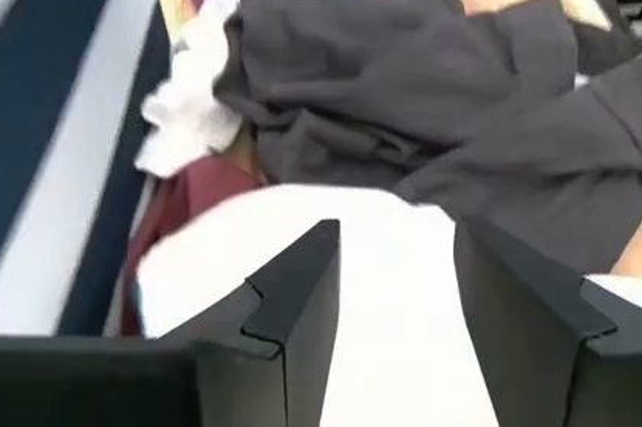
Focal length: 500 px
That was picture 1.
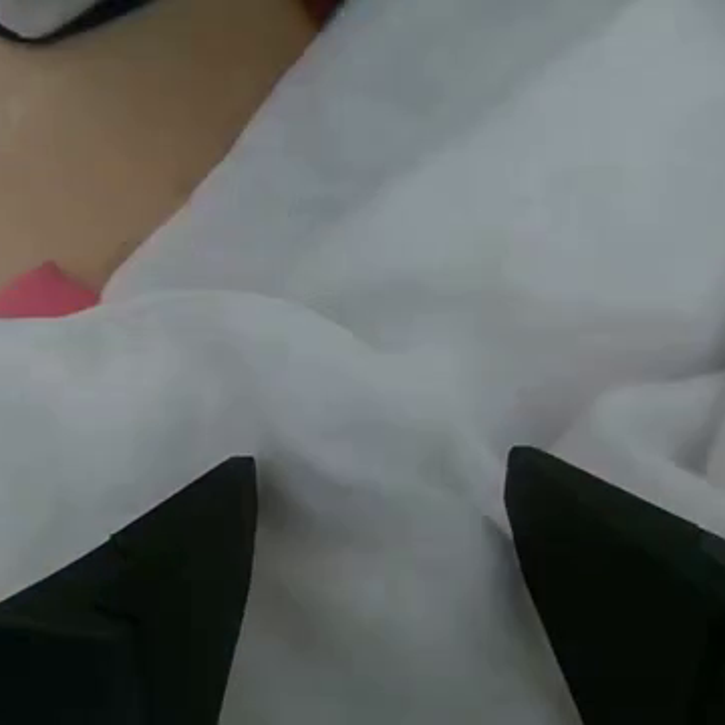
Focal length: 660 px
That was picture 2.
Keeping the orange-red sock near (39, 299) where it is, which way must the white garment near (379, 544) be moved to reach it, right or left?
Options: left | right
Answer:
left
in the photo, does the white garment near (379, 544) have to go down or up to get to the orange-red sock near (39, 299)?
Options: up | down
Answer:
up
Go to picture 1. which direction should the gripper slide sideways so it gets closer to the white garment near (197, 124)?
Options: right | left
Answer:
left
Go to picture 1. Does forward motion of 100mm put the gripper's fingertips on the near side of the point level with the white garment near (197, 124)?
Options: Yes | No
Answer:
Yes
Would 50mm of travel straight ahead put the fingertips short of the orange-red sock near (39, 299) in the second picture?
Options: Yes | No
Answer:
Yes
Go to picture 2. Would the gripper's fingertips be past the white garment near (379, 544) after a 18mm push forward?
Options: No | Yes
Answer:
Yes
